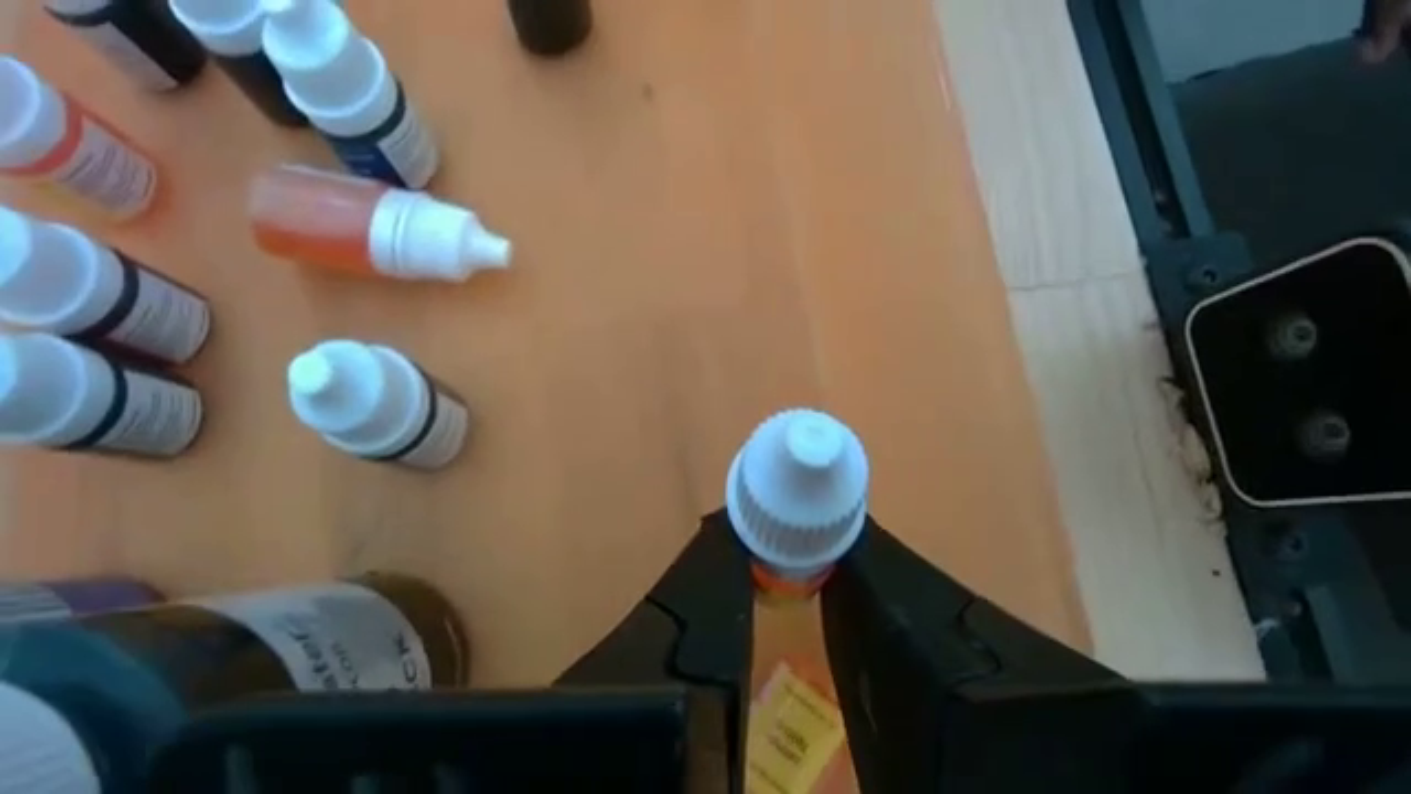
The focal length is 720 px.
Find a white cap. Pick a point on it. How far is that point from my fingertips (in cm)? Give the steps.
Where the fingertips would meet: at (777, 529), depth ≈ 11.0 cm
White cap: at (796, 497), depth ≈ 7.5 cm
Ahead = object depth − fingertip depth = 7.5 − 11.0 = -3.5 cm
Right of the fingertips ≈ -0.1 cm
Down from the fingertips ≈ -0.9 cm
Distance = √(ahead² + right² + down²) = √((-3.5)² + (-0.1)² + (-0.9)²) = 3.6 cm
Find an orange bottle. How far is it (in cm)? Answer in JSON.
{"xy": [362, 226], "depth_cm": 14.2}
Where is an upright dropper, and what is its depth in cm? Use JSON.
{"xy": [378, 406], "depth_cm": 11.4}
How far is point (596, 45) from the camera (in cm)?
16.6
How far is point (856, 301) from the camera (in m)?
0.15
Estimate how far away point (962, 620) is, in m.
0.07
